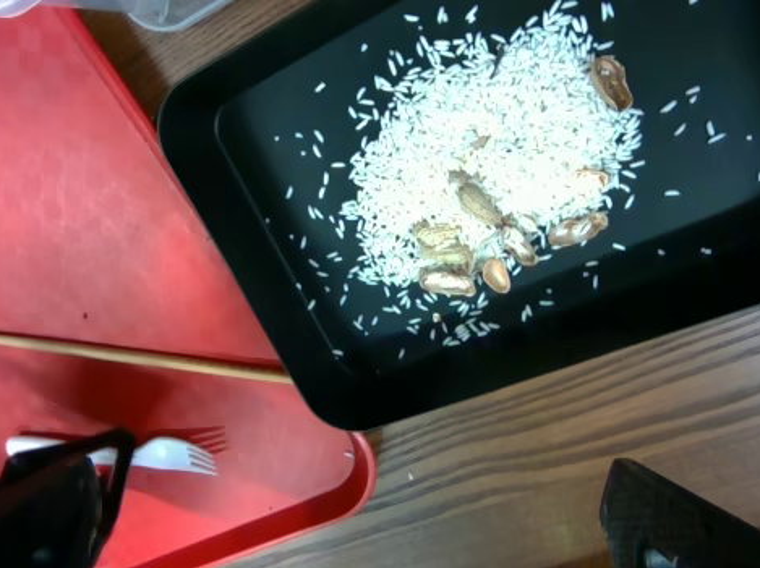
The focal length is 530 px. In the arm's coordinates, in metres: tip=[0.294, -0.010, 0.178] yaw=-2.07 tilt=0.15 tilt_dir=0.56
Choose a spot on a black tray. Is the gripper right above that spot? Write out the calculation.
Black tray: at (723, 46)
Going straight down, the gripper lands at: (400, 233)
Offset right in the image ~ 0.132 m
Offset up in the image ~ 0.087 m
Image right, in the arm's axes = (cos(yaw), sin(yaw)) = (cos(-2.07), sin(-2.07)) = (-0.479, -0.878)
Image up, in the arm's axes = (-sin(yaw), cos(yaw)) = (0.878, -0.479)
Move = offset right * image right + offset up * image up = 0.132 * (-0.479, -0.878) + 0.087 * (0.878, -0.479) = (0.013, -0.158) m
Target = tip + move = (0.294, -0.010) + (0.013, -0.158) = (0.307, -0.168) m
Length of the move = sqrt(0.013**2 + (-0.158)**2) = 0.159 m
Lined up (within 0.02 m)? 0.159 >= 0.02, so no
